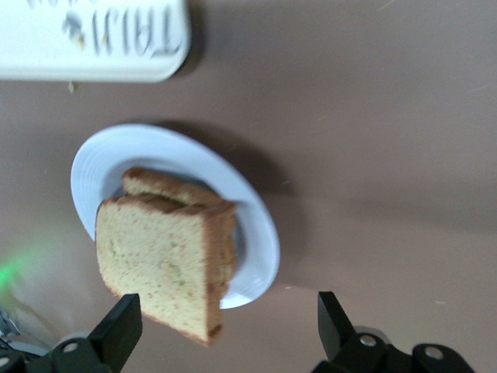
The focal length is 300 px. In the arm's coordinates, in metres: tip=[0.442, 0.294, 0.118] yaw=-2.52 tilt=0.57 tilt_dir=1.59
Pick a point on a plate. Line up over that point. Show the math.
Plate: pixel (121, 147)
Spot straight below the gripper: (284, 183)
Offset right in the image: about -0.137 m
Offset up in the image: about 0.028 m
Image right, in the arm's axes = (cos(yaw), sin(yaw)) = (cos(-2.52), sin(-2.52)) = (-0.813, -0.582)
Image up, in the arm's axes = (-sin(yaw), cos(yaw)) = (0.582, -0.813)
Move = offset right * image right + offset up * image up = -0.137 * (-0.813, -0.582) + 0.028 * (0.582, -0.813) = (0.128, 0.057) m
Goal = tip + move = (0.442, 0.294) + (0.128, 0.057) = (0.570, 0.351) m
Length of the move = sqrt(0.128^2 + 0.057^2) = 0.140 m
Already lined up (within 0.02 m)? 0.140 >= 0.02, so no
